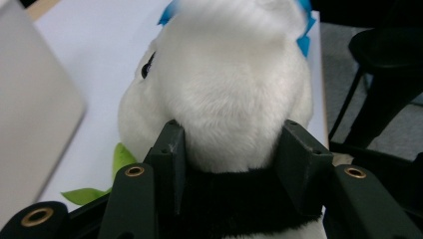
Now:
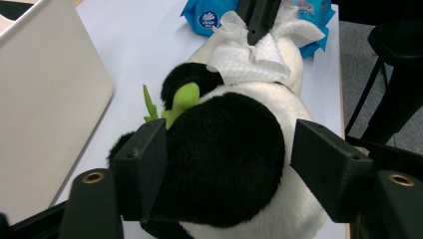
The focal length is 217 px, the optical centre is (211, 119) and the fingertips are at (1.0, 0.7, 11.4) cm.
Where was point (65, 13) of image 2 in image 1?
[21, 29]
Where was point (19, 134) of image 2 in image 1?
out of view
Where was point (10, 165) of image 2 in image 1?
out of view
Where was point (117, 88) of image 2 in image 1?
[89, 105]
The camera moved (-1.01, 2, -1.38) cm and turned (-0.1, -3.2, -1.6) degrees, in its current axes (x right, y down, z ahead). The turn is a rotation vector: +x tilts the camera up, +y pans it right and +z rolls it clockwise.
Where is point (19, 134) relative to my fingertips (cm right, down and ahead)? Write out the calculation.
Match in image 1: out of view, so can't triangulate
Depth by eye: about 17.1 cm
Right of the camera: about -15.3 cm
Down from the camera: about 1.2 cm
From the fingertips = (right, down, depth) - fingertips = (-15.3, 1.2, 17.1) - (1.0, 0.7, 11.4) = (-16.3, 0.5, 5.7) cm
Between the fingers? no
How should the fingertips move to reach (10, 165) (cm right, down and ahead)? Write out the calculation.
Match in image 1: out of view, so can't triangulate
Depth by eye: about 16.9 cm
Right of the camera = (x - centre x) * depth / focal length = (10 - 211) * 16.9 / 217 = -15.7 cm
Down from the camera = (y - centre y) * depth / focal length = (165 - 119) * 16.9 / 217 = 3.6 cm
From the fingertips = (right, down, depth) - fingertips = (-15.7, 3.6, 16.9) - (1.0, 0.7, 11.4) = (-16.7, 2.9, 5.5) cm
Between the fingers? no
